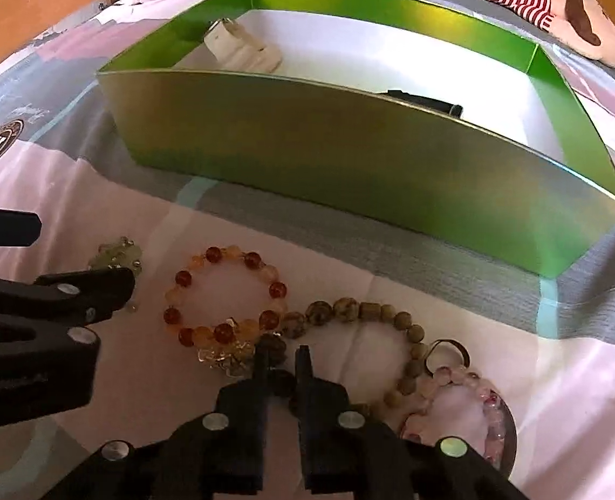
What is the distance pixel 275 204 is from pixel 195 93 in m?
0.071

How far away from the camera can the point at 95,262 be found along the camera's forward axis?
5.93 inches

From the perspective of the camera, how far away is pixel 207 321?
139mm

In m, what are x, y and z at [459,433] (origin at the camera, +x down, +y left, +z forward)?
(0.077, -0.067, 0.116)

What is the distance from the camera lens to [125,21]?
377 millimetres

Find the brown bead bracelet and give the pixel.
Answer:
[370,310]

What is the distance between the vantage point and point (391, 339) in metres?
0.138

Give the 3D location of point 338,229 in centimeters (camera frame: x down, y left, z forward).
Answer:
(-1.0, -1.6, 16.8)

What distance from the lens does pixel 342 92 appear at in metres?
0.115

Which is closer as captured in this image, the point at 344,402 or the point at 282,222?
the point at 344,402

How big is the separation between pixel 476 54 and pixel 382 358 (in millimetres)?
274

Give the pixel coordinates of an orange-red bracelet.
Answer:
(183, 278)

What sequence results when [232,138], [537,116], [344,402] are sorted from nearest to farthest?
[344,402], [232,138], [537,116]

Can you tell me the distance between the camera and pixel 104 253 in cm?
15.4

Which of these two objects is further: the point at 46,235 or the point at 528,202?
the point at 46,235

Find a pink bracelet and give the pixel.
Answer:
(488, 396)

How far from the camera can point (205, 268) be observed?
153mm

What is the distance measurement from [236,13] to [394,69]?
0.494 feet

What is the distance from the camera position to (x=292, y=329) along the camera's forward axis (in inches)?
5.34

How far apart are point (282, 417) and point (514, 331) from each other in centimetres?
12.0
